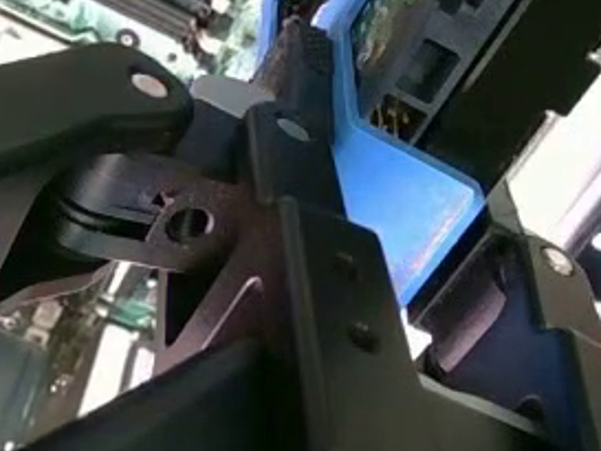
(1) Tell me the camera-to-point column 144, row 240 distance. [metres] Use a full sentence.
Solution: Point column 144, row 240 lies at roughly 0.114 m from the camera.
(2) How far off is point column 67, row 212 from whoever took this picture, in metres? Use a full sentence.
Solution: Point column 67, row 212 sits 0.107 m from the camera.
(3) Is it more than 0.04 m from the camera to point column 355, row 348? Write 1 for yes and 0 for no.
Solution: 1
